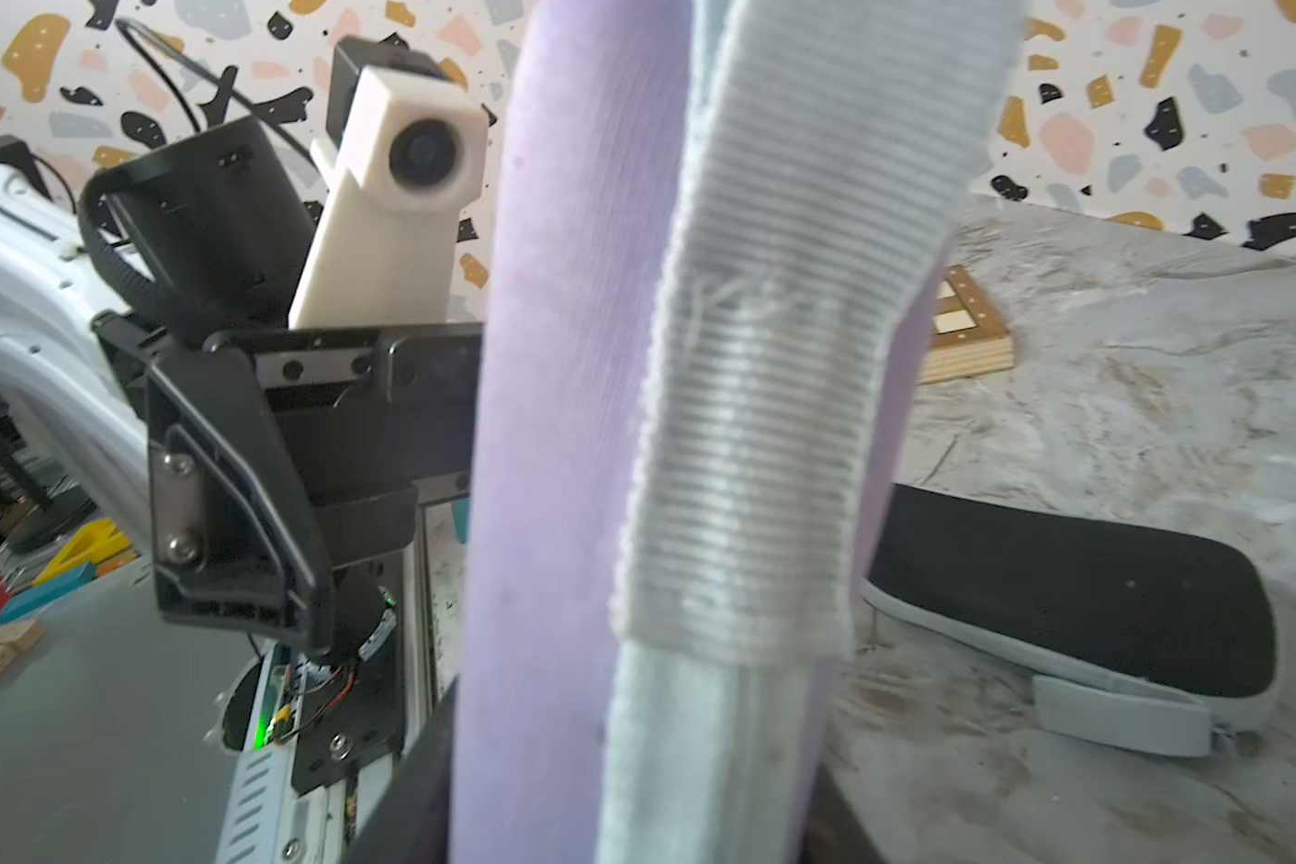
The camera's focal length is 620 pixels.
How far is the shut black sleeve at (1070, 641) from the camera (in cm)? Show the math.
Actual span ≈ 9.8 cm
Opposite edges: (1055, 732), (1091, 519)
Apparent span = √((1091 − 1055)² + (732 − 519)²) = 216 px
Distance = focal length × actual span / apparent span = 620 × 9.8 / 216 = 28.1 cm
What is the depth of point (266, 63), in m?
0.602
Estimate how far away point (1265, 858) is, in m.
0.228
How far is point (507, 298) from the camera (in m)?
0.059
